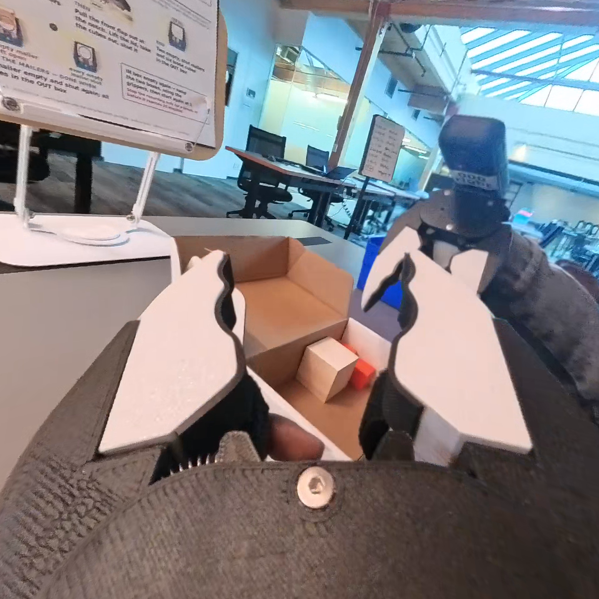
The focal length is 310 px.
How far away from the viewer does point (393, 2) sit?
372.8 cm

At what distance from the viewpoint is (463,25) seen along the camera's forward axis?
11.229ft

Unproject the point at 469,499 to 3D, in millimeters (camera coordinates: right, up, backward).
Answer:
(27, -30, -49)

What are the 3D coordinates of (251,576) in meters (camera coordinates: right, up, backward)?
(-0.006, -0.036, -0.045)

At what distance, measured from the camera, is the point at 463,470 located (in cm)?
6.2

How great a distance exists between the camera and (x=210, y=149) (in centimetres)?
49.4

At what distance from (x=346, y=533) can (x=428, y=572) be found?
11mm

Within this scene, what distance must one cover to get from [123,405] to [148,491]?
0.91 inches

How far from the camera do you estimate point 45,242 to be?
414mm

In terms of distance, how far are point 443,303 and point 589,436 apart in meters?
0.043

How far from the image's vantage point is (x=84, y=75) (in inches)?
13.79

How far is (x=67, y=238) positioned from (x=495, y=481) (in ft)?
1.715

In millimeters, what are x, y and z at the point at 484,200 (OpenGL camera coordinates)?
(171, 92, -264)

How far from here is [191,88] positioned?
1.453ft

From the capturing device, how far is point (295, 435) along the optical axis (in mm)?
134

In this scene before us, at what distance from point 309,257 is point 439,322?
0.957ft

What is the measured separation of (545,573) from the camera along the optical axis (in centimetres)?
4.2

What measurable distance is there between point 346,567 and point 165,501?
29mm
